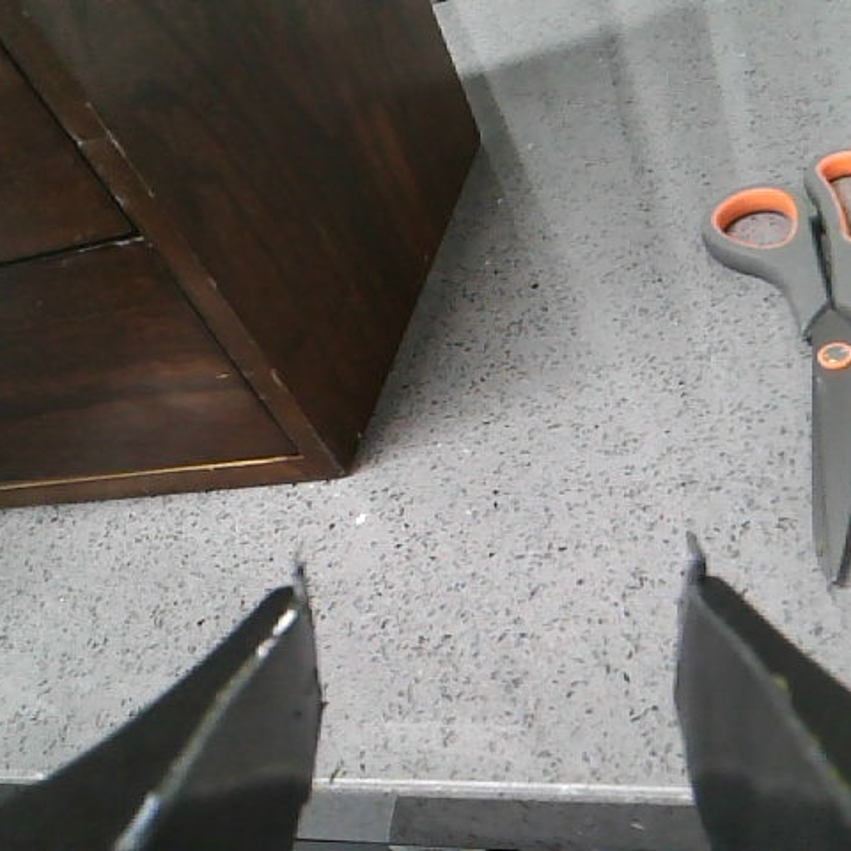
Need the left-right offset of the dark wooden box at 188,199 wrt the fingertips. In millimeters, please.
The lateral shift required before the jaws line up with the dark wooden box at 188,199 is 87 mm to the left.
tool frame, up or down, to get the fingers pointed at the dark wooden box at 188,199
In the gripper frame, pointing straight at the dark wooden box at 188,199 requires the gripper to move up.
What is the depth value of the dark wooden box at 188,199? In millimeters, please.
The distance from the camera to the dark wooden box at 188,199 comes out to 256 mm.
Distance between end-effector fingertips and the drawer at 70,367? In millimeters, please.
Straight-line range from the fingertips to the drawer at 70,367: 251 mm.
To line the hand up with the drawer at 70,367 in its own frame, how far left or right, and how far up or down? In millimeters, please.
The alignment correction needed for the drawer at 70,367 in the gripper's own frame is 149 mm to the left and 26 mm down.
